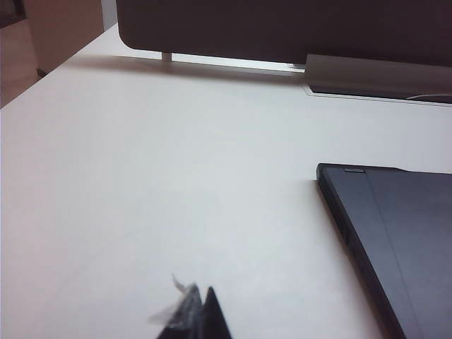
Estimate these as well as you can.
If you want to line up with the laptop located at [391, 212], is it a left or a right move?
Right
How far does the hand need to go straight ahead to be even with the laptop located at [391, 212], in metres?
0.200 metres
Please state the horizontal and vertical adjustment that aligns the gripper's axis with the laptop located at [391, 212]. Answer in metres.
Right 0.168 metres, then down 0.115 metres
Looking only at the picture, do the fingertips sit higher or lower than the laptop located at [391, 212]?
Lower
